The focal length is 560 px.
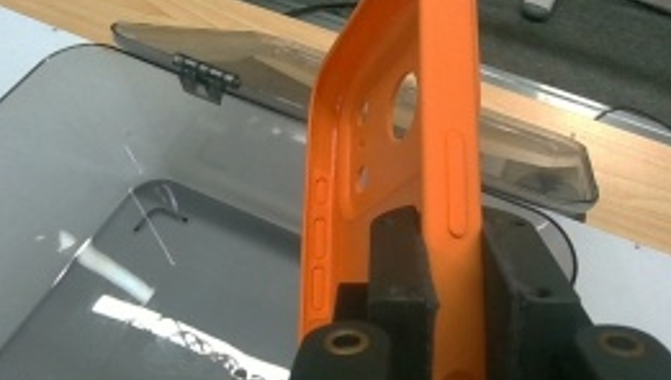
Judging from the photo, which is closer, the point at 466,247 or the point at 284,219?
the point at 466,247

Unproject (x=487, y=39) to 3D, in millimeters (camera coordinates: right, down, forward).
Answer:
(368, -362, 1341)

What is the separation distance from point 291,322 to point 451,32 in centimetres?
19.9

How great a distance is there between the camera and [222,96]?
24.3cm

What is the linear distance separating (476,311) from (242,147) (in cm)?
26.7

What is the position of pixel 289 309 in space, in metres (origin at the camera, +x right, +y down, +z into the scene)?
(-0.023, 0.061, 0.283)

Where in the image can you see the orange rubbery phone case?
[404,178]

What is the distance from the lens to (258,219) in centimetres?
31.3

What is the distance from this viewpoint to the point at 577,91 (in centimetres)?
124.3

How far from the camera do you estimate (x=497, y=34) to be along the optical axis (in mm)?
1351

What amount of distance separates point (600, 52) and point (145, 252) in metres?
1.298

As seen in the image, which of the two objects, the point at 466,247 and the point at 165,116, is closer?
the point at 466,247

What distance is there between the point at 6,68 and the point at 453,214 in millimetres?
385

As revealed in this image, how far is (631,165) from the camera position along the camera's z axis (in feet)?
1.144

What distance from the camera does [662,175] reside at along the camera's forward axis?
0.344m

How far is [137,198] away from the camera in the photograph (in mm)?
323

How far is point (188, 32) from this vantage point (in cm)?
32.0
